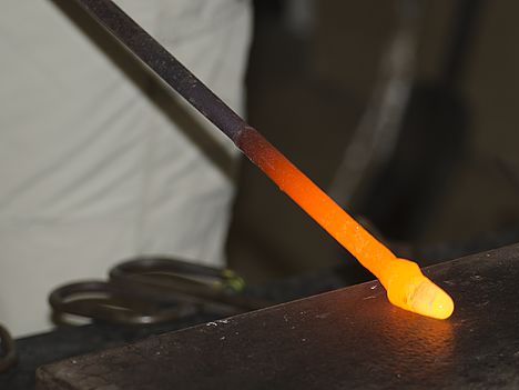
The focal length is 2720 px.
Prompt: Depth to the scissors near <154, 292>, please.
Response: Close to 1.57 metres.

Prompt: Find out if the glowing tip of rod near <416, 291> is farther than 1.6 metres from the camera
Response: No

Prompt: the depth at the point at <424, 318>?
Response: The depth is 1.19 metres.

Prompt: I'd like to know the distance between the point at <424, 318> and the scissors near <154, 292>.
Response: The distance is about 0.41 metres.

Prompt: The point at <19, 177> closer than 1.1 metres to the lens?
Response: No

